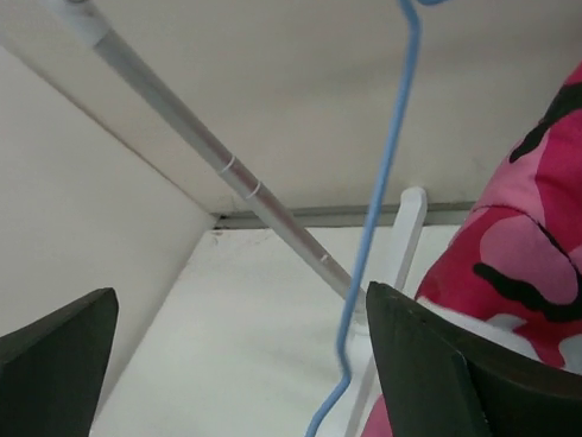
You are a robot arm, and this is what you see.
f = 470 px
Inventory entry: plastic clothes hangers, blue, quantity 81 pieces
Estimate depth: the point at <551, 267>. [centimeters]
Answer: 22.5
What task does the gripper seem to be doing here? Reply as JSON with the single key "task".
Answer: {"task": "handling clothing or fabric and a hanger at a drying rack"}
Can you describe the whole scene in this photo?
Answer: A pink, black and white patterned fabric hangs on the right, next to white rails and a thin blue curved piece that looks like part of a hanger. A pale metal or plastic pole runs diagonally across the view, with plain light surfaces behind it. Two dark gripper fingers reach in from the bottom of the picture.
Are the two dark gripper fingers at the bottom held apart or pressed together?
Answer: Held apart
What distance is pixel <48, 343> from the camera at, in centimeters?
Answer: 9.8
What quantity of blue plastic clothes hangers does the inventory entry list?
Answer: The entry lists 81 pieces.
